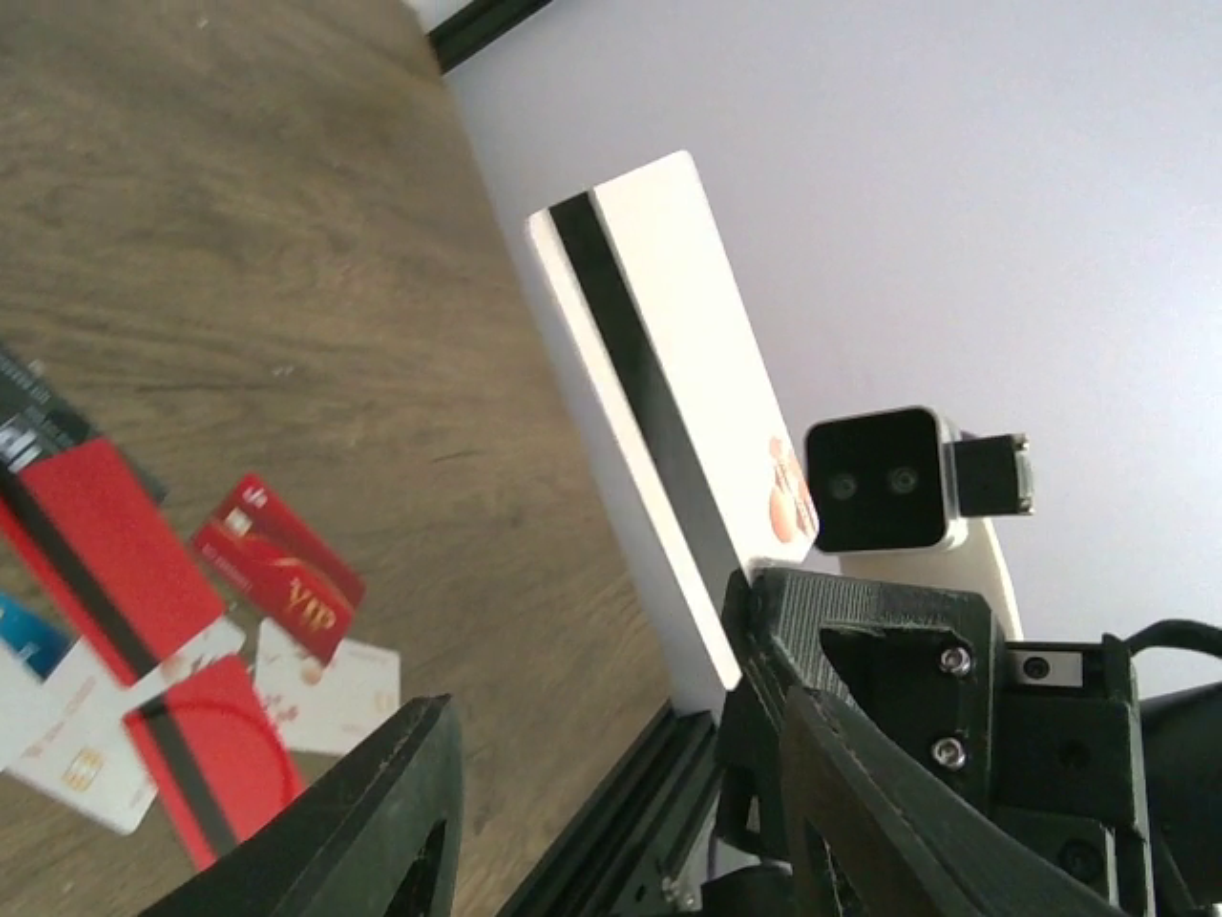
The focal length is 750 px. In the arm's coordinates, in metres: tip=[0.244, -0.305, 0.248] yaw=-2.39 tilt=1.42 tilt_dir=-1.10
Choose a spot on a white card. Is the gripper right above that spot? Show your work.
White card: at (319, 707)
Where the gripper would land: left of the picture
Gap right in the picture ~ 0.127 m
Gap up in the picture ~ 0.128 m
Picture right, in the arm's axes = (cos(yaw), sin(yaw)) = (cos(-2.39), sin(-2.39)) = (-0.731, -0.683)
Picture up, in the arm's axes = (-sin(yaw), cos(yaw)) = (0.683, -0.731)
Move = gap right * picture right + gap up * picture up = 0.127 * (-0.731, -0.683) + 0.128 * (0.683, -0.731) = (-0.005, -0.180) m
Target = tip + move = (0.244, -0.305) + (-0.005, -0.180) = (0.239, -0.485) m
Length of the move = sqrt((-0.005)**2 + (-0.180)**2) = 0.180 m
Lined up (within 0.02 m)? 0.180 >= 0.02, so no
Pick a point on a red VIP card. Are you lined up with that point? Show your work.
Red VIP card: at (256, 543)
Where the gripper would land: left of the picture
Gap right in the picture ~ 0.065 m
Gap up in the picture ~ 0.181 m
Picture right, in the arm's axes = (cos(yaw), sin(yaw)) = (cos(-2.39), sin(-2.39)) = (-0.731, -0.683)
Picture up, in the arm's axes = (-sin(yaw), cos(yaw)) = (0.683, -0.731)
Move = gap right * picture right + gap up * picture up = 0.065 * (-0.731, -0.683) + 0.181 * (0.683, -0.731) = (0.076, -0.177) m
Target = tip + move = (0.244, -0.305) + (0.076, -0.177) = (0.320, -0.482) m
Length of the move = sqrt(0.076**2 + (-0.177)**2) = 0.193 m
Lined up (within 0.02 m)? 0.193 >= 0.02, so no
